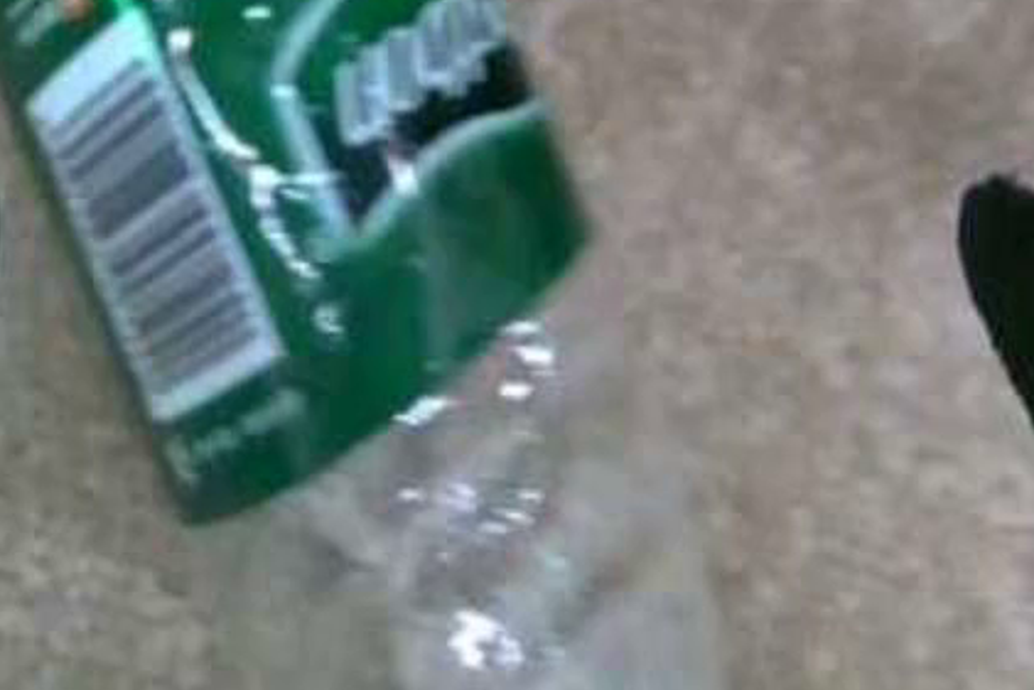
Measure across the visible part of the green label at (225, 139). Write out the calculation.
Physical size ~ 5.4 cm
Edges: (62, 211), (506, 18)
Size in the image = sqrt((506 - 62)**2 + (211 - 18)**2) = 484 px
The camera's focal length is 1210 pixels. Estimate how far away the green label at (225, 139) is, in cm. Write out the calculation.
Distance from the camera = focal length * physical size / size in the image = 1210 * 5.4 / 484 = 13.5 cm
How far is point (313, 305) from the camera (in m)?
0.130
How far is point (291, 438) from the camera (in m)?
0.133
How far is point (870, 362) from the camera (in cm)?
21.9
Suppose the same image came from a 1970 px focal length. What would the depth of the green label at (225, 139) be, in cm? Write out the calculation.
Distance from the camera = focal length * physical size / size in the image = 1970 * 5.4 / 484 = 22.0 cm
